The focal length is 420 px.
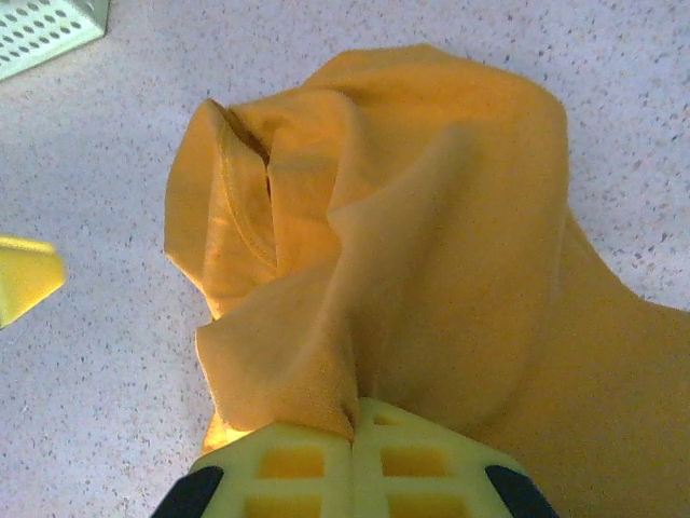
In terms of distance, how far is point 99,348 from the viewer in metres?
0.337

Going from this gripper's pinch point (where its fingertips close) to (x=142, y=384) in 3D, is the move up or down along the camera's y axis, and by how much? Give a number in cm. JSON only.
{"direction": "down", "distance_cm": 5.6}

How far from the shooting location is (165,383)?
30.7 cm

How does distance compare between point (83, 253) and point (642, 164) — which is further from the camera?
point (83, 253)

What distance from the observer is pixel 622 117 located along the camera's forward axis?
0.240 m

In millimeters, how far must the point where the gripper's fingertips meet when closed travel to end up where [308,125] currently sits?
200

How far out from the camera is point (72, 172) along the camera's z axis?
402mm

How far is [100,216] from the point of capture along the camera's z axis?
1.225 feet

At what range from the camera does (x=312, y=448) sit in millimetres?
71

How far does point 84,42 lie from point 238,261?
1.247 ft

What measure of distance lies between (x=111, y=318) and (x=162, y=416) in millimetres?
95

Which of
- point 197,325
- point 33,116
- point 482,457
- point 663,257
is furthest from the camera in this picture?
point 33,116

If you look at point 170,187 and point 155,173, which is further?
point 155,173

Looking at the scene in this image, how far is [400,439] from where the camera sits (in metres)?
0.072

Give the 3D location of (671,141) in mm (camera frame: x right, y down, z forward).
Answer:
(178, -66, 229)

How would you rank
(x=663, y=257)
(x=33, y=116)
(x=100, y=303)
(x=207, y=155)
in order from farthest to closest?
(x=33, y=116)
(x=100, y=303)
(x=207, y=155)
(x=663, y=257)

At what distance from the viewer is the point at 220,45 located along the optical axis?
37.1cm

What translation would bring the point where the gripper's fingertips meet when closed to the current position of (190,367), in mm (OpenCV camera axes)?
(-114, 40, 210)

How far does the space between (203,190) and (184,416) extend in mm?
157

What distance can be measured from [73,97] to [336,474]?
50.3 cm

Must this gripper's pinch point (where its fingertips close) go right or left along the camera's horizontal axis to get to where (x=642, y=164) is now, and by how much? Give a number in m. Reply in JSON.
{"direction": "right", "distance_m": 0.162}

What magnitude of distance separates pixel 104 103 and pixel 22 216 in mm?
138

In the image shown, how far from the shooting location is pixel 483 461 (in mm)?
64

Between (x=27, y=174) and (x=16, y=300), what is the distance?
326mm

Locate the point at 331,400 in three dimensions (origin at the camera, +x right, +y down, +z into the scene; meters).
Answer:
(-0.003, 0.026, 0.079)

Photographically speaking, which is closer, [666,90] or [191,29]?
[666,90]

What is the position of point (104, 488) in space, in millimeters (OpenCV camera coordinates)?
(-177, 164, 304)
